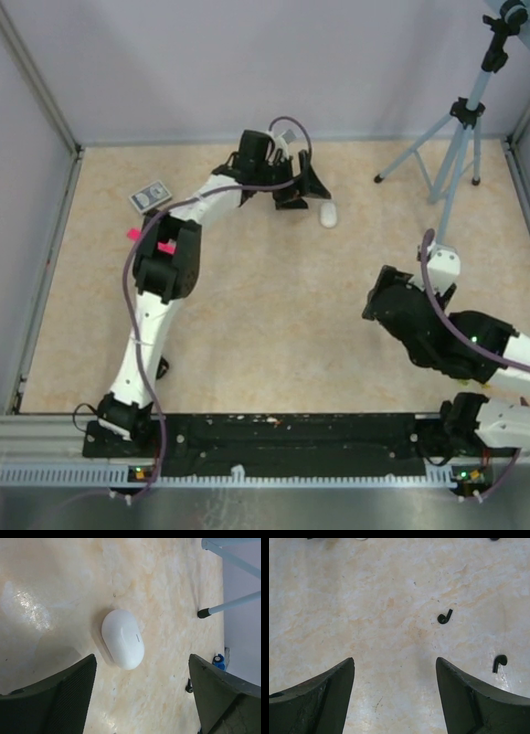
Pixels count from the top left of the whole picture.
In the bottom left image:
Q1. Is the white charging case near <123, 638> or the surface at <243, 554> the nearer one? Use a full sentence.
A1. Between the surface at <243, 554> and the white charging case near <123, 638>, the nearer to the camera turns out to be the white charging case near <123, 638>.

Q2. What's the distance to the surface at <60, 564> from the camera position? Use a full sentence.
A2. The scene depth at the surface at <60, 564> is 13.3 cm.

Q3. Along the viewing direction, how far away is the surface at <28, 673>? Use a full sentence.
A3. The distance between the camera and the surface at <28, 673> comes out to 12.6 cm.

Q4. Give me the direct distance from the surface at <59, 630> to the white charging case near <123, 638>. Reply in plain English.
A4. Straight-line distance, the surface at <59, 630> to the white charging case near <123, 638>: 5.4 cm.

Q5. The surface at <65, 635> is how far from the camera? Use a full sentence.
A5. The surface at <65, 635> is at a depth of 14.4 cm.

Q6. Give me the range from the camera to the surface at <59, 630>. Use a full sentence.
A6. Along the camera's viewing axis, the surface at <59, 630> is 13.9 cm out.

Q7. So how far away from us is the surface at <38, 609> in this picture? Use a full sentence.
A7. Seen from the camera, the surface at <38, 609> lies at a depth of 12.5 cm.

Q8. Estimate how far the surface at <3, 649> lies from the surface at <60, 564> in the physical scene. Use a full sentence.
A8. The segment joining the surface at <60, 564> and the surface at <3, 649> has a length of 6.9 cm.

